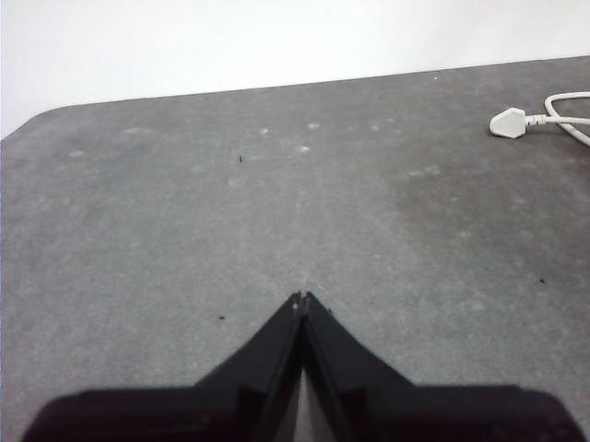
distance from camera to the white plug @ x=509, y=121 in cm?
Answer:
47.4
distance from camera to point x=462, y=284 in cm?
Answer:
28.8
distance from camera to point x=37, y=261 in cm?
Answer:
34.3
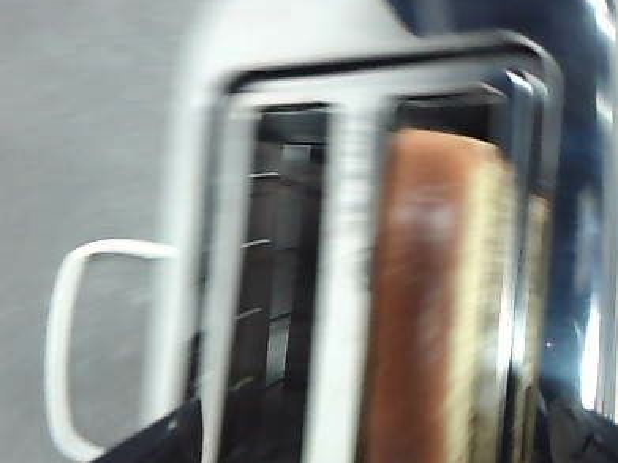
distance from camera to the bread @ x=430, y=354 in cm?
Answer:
17.2
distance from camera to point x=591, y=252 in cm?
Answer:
18.7
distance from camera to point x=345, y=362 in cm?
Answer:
22.3
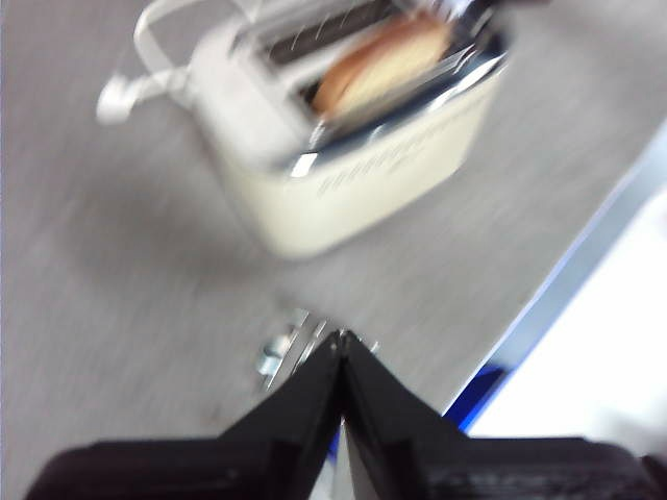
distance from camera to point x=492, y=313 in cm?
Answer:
47.8
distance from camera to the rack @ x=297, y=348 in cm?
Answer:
45.8
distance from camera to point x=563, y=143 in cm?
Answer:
56.6
